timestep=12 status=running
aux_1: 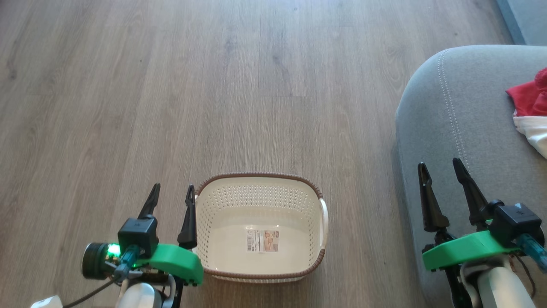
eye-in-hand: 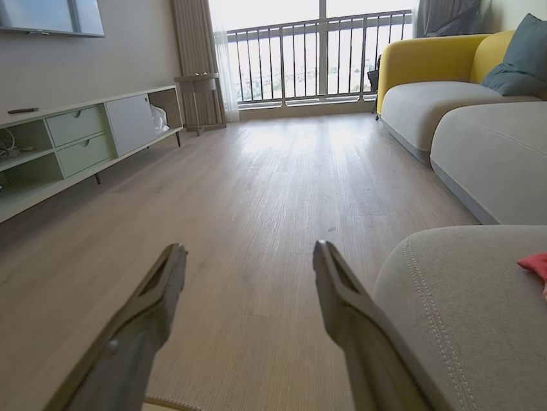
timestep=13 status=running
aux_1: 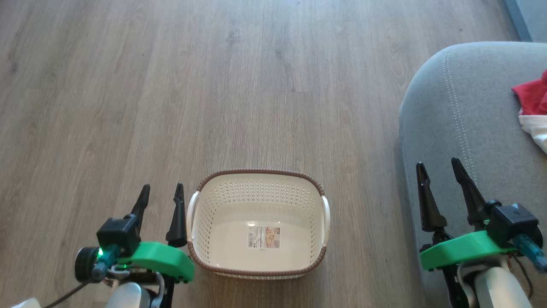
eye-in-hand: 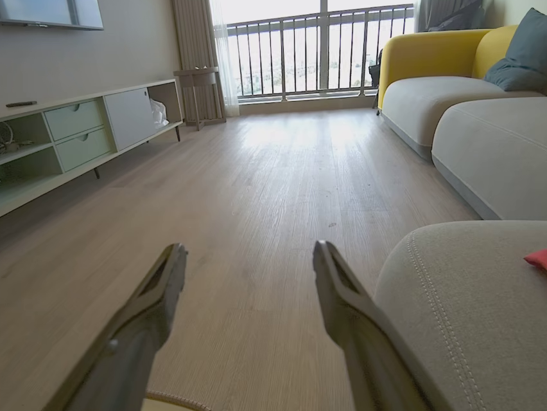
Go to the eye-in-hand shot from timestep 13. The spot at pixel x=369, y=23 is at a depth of 3.29 meters.
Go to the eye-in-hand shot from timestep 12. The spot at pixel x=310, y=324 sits 0.80 meters from the camera.
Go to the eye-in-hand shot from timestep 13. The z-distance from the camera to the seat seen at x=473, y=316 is 0.33 meters.
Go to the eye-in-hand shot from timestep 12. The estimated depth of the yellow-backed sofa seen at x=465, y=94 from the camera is 1.65 meters.
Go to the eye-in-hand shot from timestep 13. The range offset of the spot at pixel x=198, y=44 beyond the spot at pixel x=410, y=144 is 1.32 meters.
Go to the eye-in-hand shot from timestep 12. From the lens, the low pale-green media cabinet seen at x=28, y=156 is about 1.27 meters away.
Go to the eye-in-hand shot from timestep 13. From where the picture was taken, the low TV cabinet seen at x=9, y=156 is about 1.19 meters away.
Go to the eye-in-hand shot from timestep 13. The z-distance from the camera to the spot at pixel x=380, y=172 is 1.67 meters.
